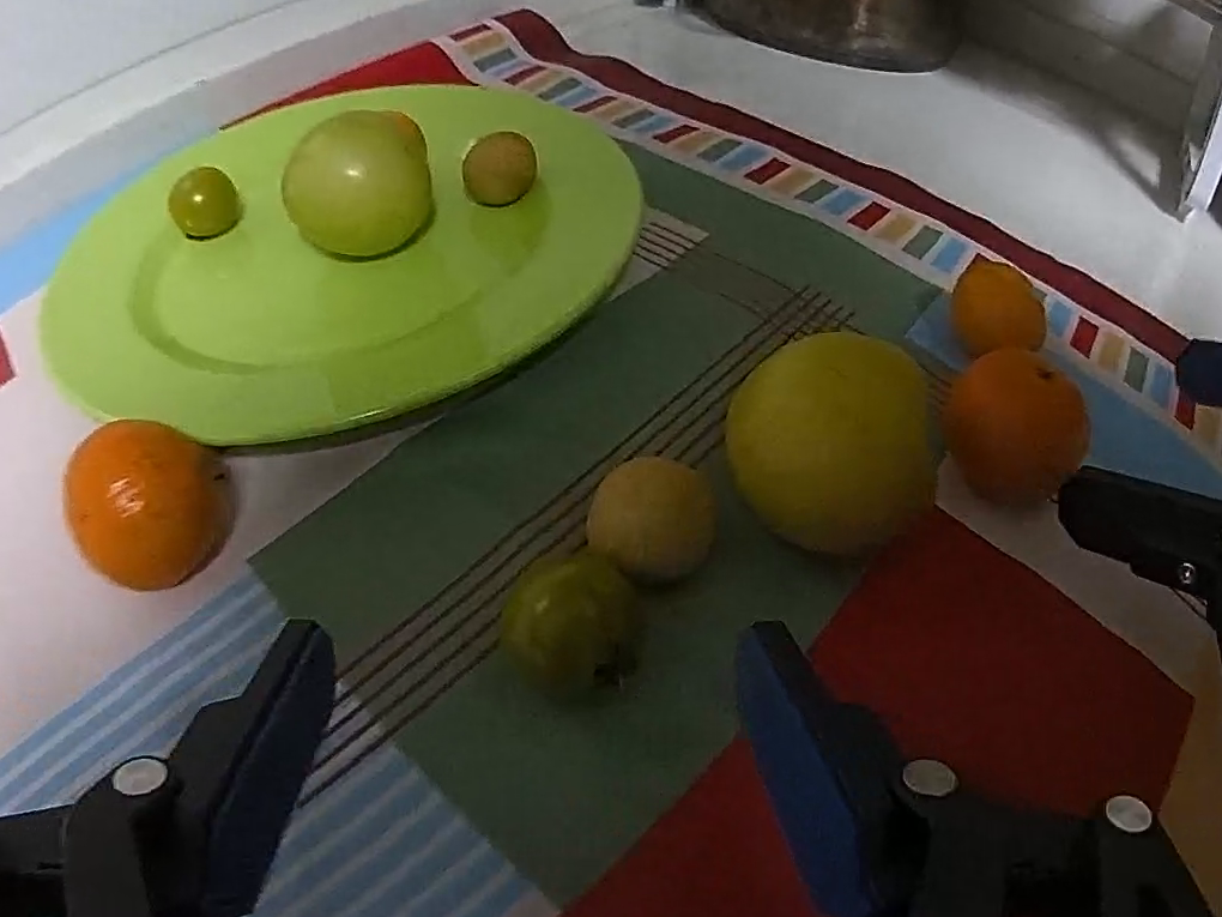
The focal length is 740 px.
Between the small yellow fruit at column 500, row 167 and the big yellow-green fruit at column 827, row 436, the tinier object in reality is the small yellow fruit.
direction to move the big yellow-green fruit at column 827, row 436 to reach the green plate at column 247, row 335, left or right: left
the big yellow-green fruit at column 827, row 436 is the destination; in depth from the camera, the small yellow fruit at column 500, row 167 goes closer
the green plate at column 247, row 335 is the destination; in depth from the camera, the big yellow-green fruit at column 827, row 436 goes farther
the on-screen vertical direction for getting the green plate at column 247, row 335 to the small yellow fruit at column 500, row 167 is up
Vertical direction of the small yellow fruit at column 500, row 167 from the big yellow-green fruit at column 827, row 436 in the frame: up
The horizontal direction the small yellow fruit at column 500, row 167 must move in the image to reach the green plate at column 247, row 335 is left.
